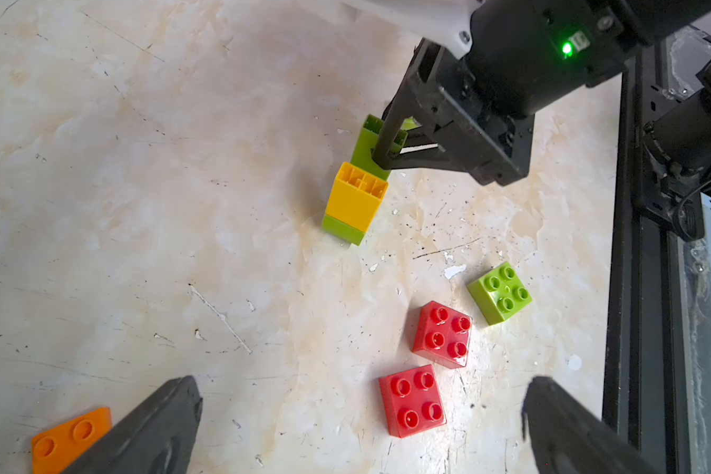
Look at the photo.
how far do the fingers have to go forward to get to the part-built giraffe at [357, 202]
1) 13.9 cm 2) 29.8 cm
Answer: 1)
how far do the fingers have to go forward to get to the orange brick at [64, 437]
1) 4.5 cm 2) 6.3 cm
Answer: 1)
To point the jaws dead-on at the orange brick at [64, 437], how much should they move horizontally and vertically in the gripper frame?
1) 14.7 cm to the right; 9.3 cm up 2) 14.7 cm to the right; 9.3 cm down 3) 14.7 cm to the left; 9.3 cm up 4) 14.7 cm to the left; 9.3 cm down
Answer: 4)
